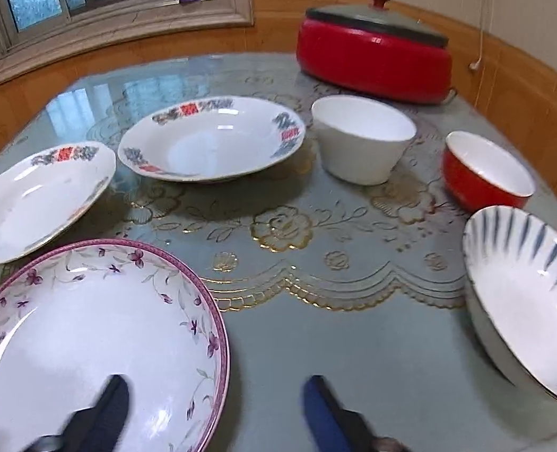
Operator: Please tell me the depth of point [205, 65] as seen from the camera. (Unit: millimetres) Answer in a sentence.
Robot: Point [205, 65] is at a depth of 667 millimetres.
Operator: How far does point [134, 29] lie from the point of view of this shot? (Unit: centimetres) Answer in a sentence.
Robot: Looking through the camera, point [134, 29] is about 112 centimetres away.
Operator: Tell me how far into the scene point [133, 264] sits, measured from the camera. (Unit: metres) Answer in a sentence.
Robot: Seen from the camera, point [133, 264] lies at a depth of 0.22 metres.
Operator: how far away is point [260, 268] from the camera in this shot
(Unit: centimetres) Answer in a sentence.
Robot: Relative to the camera, point [260, 268] sits at a depth of 24 centimetres.
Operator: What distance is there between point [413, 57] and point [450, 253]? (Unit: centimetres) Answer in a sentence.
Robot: Point [450, 253] lies at a distance from point [413, 57] of about 38 centimetres.
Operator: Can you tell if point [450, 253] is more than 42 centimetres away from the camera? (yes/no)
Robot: no
